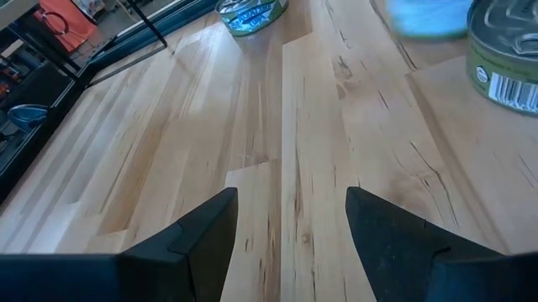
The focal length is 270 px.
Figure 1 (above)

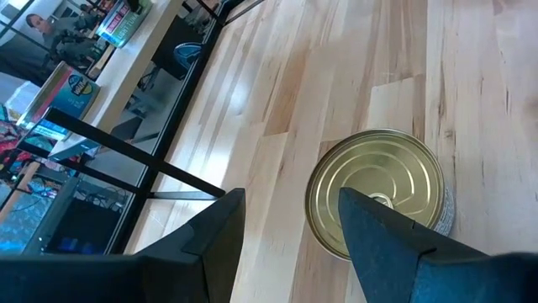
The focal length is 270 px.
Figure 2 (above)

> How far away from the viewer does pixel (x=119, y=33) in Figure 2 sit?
approximately 362 mm
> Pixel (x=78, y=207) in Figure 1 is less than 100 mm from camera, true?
no
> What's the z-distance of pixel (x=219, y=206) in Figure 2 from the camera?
approximately 86 mm
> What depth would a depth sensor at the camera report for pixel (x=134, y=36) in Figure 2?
approximately 329 mm
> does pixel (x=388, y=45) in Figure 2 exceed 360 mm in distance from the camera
no
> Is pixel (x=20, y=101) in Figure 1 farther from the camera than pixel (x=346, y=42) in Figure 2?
yes
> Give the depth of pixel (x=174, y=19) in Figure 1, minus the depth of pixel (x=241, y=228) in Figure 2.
367 mm
